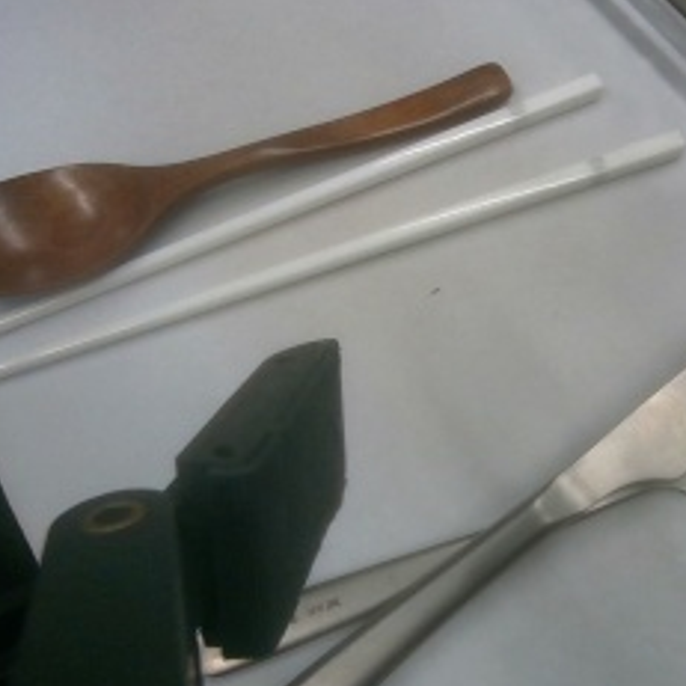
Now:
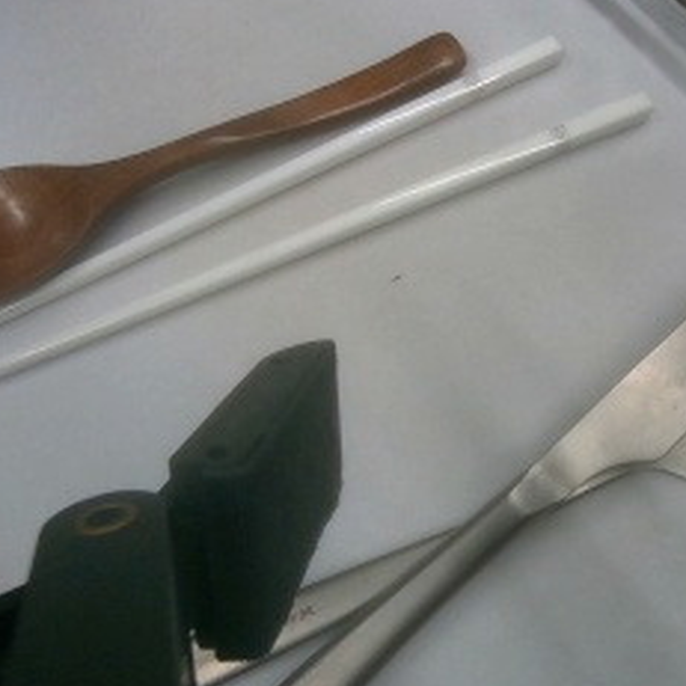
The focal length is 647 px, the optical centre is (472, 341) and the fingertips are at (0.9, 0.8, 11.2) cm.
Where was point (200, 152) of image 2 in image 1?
[256, 161]
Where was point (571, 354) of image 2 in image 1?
[597, 375]
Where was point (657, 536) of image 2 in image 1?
[672, 553]
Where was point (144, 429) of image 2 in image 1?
[186, 417]
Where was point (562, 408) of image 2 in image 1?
[584, 426]
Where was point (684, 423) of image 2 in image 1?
out of view
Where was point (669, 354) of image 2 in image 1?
out of view
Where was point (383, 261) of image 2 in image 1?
[423, 274]
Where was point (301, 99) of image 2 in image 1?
[353, 117]
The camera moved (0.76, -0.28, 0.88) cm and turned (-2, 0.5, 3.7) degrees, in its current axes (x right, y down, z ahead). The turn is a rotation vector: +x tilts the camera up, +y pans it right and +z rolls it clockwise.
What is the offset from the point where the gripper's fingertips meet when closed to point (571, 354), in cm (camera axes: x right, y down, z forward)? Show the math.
Match in image 1: (597, 375)
Lens distortion: small
Corrected for the turn = (597, 375) rotated by (2, -0.5, -3.7) degrees = (592, 344)
Disparity in x = 592 − 571 = 21 px
Pixels from centre = 592 − 472 = 120 px
Depth = (focal length × move right − pixels from centre × move ahead) ÷ disparity = (647 × 0.76 − 120 × 0.88) ÷ 21 = (491.72 − 105.6) ÷ 21 = 386.12 ÷ 21 = 18.4 cm
Right of the camera = (x − centre x) × depth ÷ focal length = (571 − 472) × 18.4 ÷ 647 = 2.8 cm
Down from the camera = (y − centre y) × depth ÷ focal length = (354 − 341) × 18.4 ÷ 647 = 0.4 cm
Offset = (right, down, depth) − fingertips = (2.8, 0.4, 18.4) − (0.9, 0.8, 11.2) = (1.9, -0.4, 7.2) cm
Would closing now pinch that exact spot? no
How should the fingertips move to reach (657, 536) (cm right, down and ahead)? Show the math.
Match in image 1: (672, 553)
Lens distortion: small
Corrected for the turn = (672, 553) rotated by (2, -0.5, -3.7) degrees = (676, 515)
Disparity in y = 515 − 536 = -21 px
Pixels from centre = 515 − 341 = 174 px
Depth = (focal length × move down − pixels from centre × move ahead) ÷ disparity = (647 × (-0.28) − 174 × 0.88) ÷ (-21) = (-181.16 − 153.12) ÷ (-21) = -334.28 ÷ (-21) = 15.9 cm
Right of the camera = (x − centre x) × depth ÷ focal length = (657 − 472) × 15.9 ÷ 647 = 4.5 cm
Down from the camera = (y − centre y) × depth ÷ focal length = (536 − 341) × 15.9 ÷ 647 = 4.8 cm
Offset = (right, down, depth) − fingertips = (4.5, 4.8, 15.9) − (0.9, 0.8, 11.2) = (3.6, 4.0, 4.7) cm
Would closing now pinch that exact spot? no
